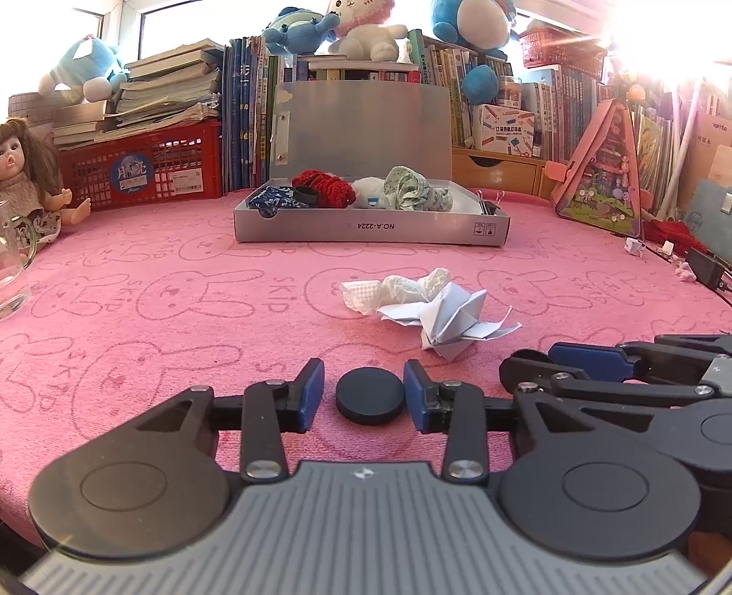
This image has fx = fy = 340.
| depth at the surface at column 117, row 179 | 50.5cm |
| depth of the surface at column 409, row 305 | 19.7cm |
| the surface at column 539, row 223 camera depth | 48.2cm |
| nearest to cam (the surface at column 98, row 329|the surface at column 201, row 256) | the surface at column 98, row 329 |
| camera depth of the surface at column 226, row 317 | 21.6cm |
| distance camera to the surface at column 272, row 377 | 16.9cm |
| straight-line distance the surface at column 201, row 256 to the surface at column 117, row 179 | 41.3cm |
